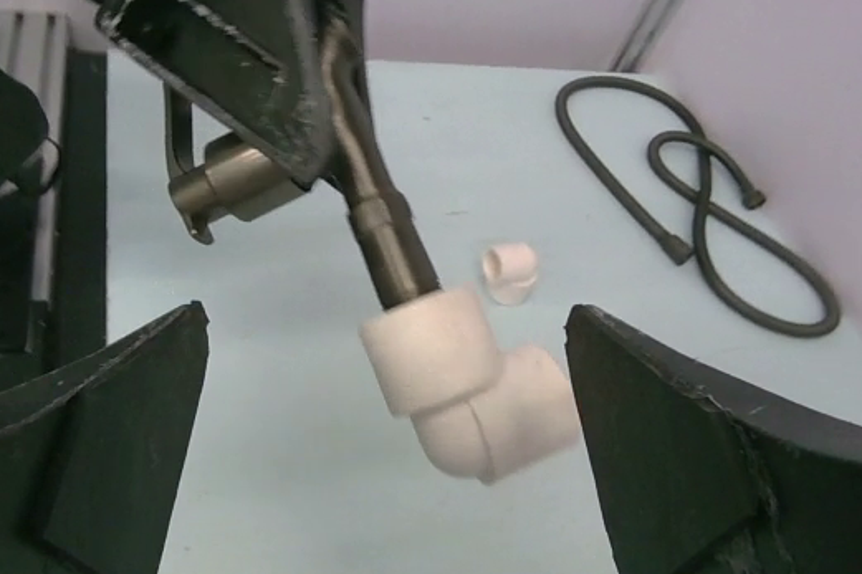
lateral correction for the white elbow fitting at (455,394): Right
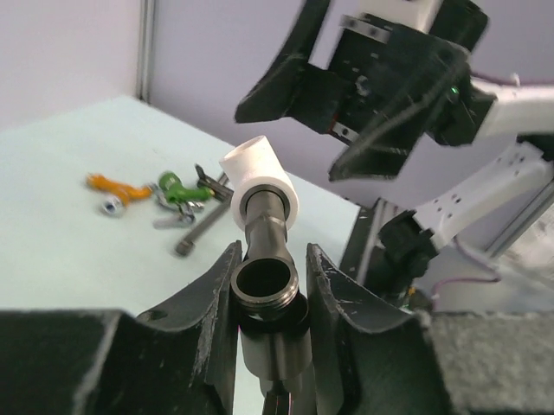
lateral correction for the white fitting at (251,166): Left
